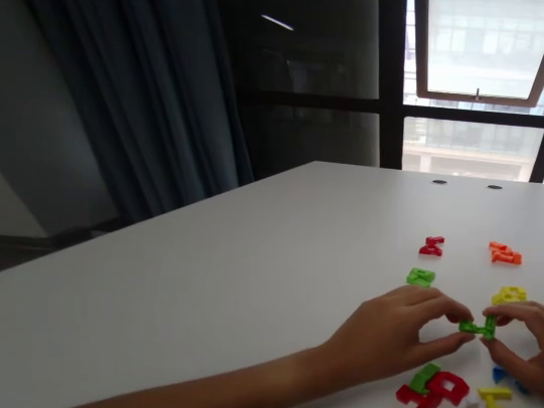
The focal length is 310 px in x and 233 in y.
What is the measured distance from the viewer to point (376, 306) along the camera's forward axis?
27.3 centimetres

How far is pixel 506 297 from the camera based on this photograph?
0.334 m

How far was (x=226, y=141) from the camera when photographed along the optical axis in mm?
2053

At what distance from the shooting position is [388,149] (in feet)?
5.673

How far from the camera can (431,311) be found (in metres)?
0.246

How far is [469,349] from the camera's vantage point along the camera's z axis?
11.23 inches

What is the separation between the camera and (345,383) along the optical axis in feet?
0.797

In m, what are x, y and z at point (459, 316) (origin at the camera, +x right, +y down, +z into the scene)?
(0.159, 0.142, 0.251)

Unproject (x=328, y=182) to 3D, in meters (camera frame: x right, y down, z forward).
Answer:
(0.150, -0.089, 1.004)

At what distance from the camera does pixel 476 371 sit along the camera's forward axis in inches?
9.94

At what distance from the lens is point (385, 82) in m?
1.602

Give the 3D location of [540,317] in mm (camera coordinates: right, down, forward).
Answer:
(205, 125, 190)
